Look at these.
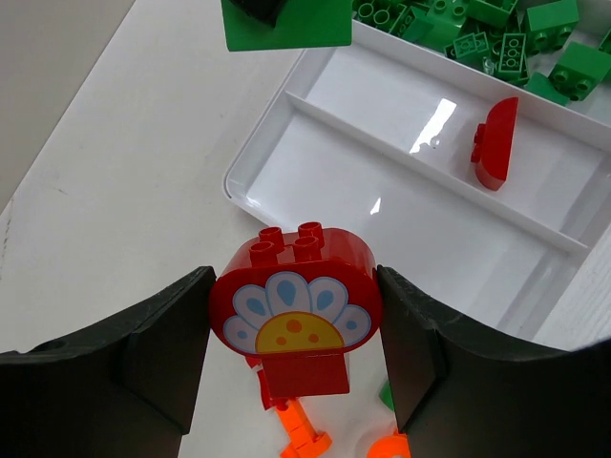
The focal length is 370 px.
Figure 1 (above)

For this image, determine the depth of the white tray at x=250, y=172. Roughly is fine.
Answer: Roughly 35 cm from the viewpoint.
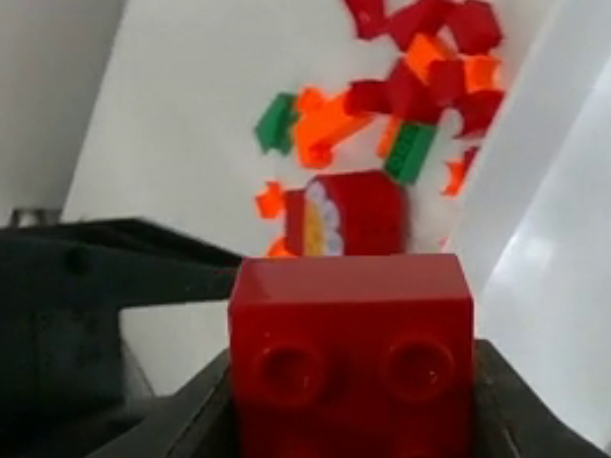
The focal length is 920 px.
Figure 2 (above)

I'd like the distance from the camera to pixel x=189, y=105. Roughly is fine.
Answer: Somewhere near 62 cm.
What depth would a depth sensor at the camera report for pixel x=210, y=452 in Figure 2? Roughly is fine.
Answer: Around 10 cm.
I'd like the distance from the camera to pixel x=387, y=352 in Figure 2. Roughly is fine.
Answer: I'd say 12 cm.
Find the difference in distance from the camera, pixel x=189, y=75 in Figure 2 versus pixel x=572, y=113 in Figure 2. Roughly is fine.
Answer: Roughly 26 cm.
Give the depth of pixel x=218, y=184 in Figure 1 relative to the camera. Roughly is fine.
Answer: About 37 cm.
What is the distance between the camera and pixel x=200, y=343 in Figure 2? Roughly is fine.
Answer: 60 cm, roughly.
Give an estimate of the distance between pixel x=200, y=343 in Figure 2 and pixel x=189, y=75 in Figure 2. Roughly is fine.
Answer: 18 cm or so.
